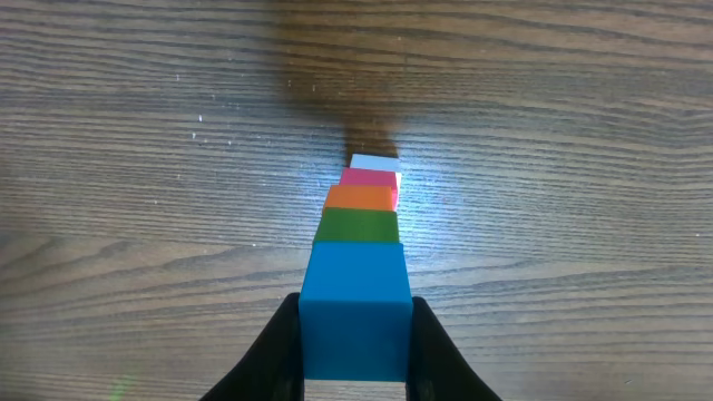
Prompt: Distance between the blue cube at x=354, y=292 and the green cube at x=357, y=226 please
Answer in centimeters.
Response: The direct distance between the blue cube at x=354, y=292 and the green cube at x=357, y=226 works out to 3 centimetres.

Prompt: Pixel x=592, y=213 from pixel x=438, y=236, distance? Answer in centimeters.
Response: The real-world distance between pixel x=592, y=213 and pixel x=438, y=236 is approximately 9 centimetres.

Prompt: Which of pixel x=438, y=236 or the blue cube at x=354, y=292 is the shorter distance from the camera?
Response: Between pixel x=438, y=236 and the blue cube at x=354, y=292, the one that comes first in depth is the blue cube at x=354, y=292.

Prompt: Who is nearer to the camera, the green cube at x=357, y=226 or pixel x=225, y=219?
Response: Between the green cube at x=357, y=226 and pixel x=225, y=219, the lens is nearest to the green cube at x=357, y=226.

Prompt: How far is pixel x=672, y=174 from me, looking through this camera? Answer in centimeters.
Response: The camera sees pixel x=672, y=174 at a depth of 20 centimetres.

Prompt: Is the distance from the camera to pixel x=89, y=296 smaller than the distance from the camera to pixel x=592, y=213? Return a boolean.
Response: false

Prompt: From this vantage point, how far off is pixel x=234, y=91? Answer in centimeters.
Response: Along the camera's viewing axis, pixel x=234, y=91 is 19 centimetres out.

